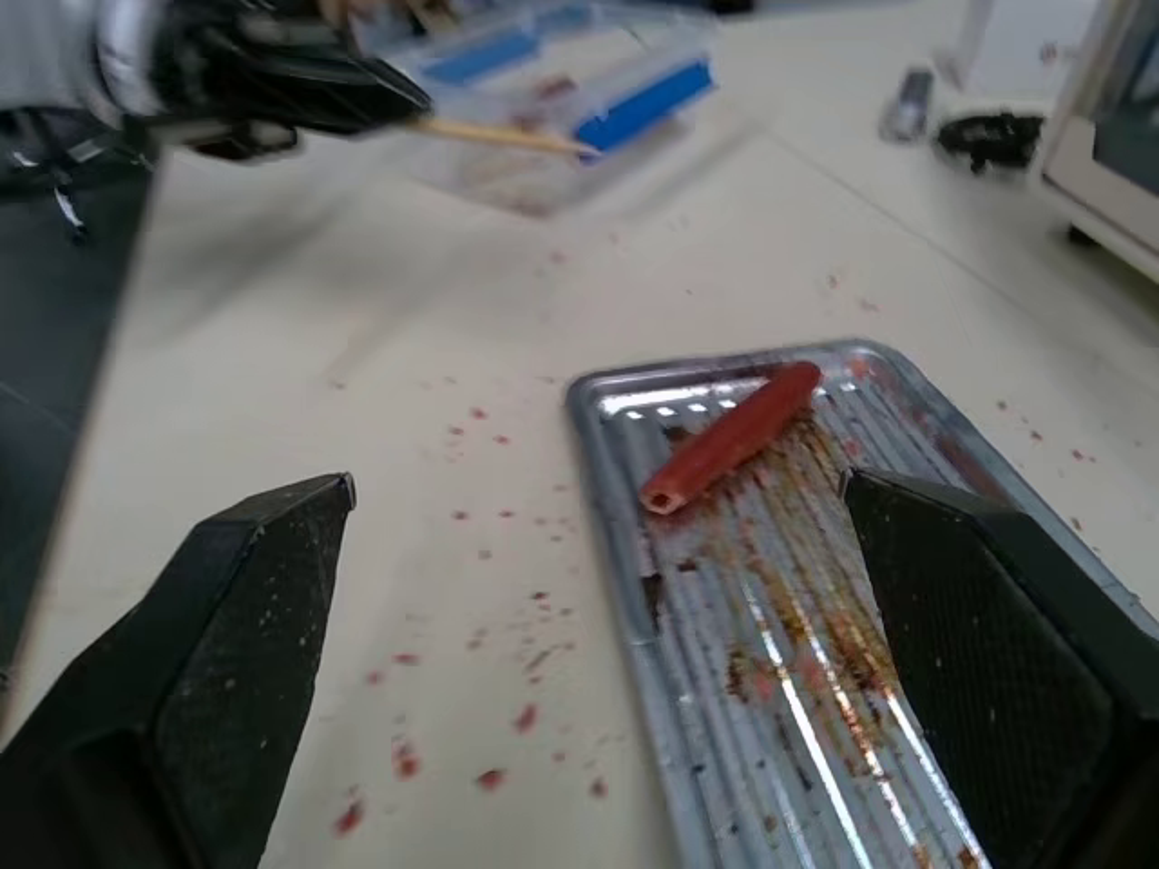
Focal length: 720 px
closer one (the red sausage, the wooden skewer at pixel x=529, y=140): the red sausage
estimated width of the red sausage: 1.6 centimeters
